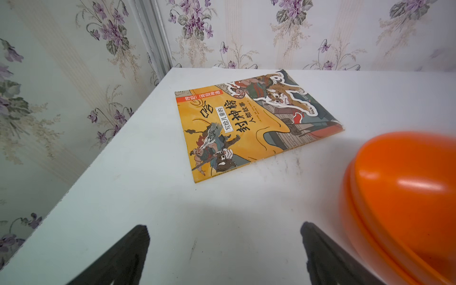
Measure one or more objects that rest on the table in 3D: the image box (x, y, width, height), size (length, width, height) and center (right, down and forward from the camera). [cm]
1. yellow book: [175, 70, 168, 112]; [22.6, 16.4, 2.4]; [3.8, -4.7, 26.8] cm

